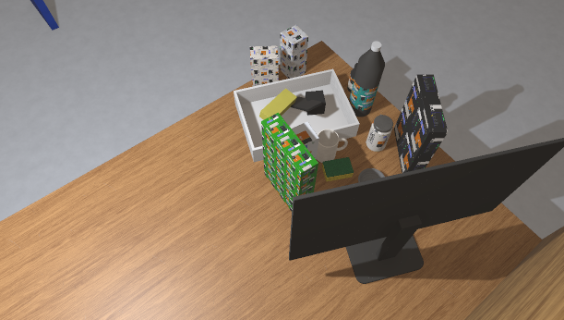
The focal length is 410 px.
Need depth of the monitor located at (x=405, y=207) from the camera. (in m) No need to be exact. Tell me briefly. Approximately 1.0 m.
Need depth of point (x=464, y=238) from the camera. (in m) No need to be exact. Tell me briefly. Approximately 1.3 m.
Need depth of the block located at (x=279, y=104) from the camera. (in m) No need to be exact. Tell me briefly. Approximately 1.4 m.
